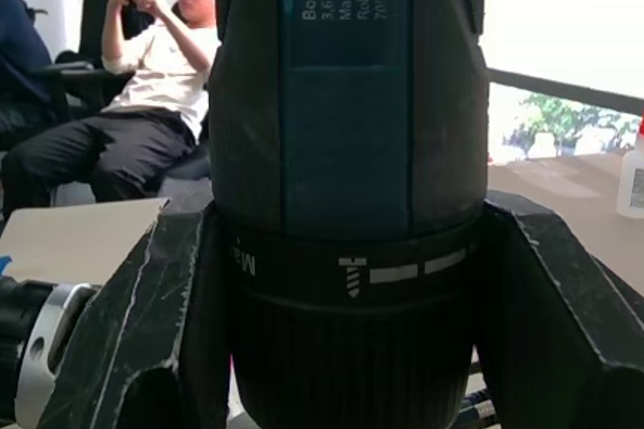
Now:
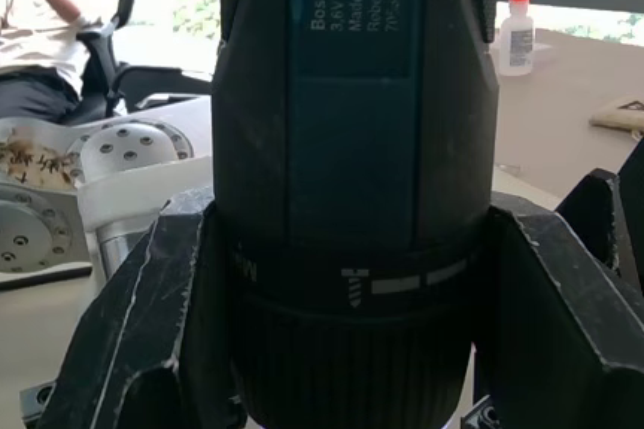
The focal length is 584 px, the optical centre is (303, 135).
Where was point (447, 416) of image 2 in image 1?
on the gripper
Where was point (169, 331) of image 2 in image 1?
on the gripper
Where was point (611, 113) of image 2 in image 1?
out of view
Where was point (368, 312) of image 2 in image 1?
on the gripper
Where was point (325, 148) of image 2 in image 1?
moved
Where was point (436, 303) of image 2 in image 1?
on the gripper
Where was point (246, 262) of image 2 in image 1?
on the gripper
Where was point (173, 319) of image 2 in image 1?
on the gripper
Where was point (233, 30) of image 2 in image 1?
on the gripper
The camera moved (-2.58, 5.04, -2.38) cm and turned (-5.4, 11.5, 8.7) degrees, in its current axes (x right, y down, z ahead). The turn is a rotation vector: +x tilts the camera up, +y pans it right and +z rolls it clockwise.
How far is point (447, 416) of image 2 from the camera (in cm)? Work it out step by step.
Match in image 1: it moves with the camera, so can't triangulate
Estimated depth ≈ 8.7 cm
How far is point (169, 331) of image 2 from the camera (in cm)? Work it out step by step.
Match in image 1: it moves with the camera, so can't triangulate
Estimated depth ≈ 5.9 cm
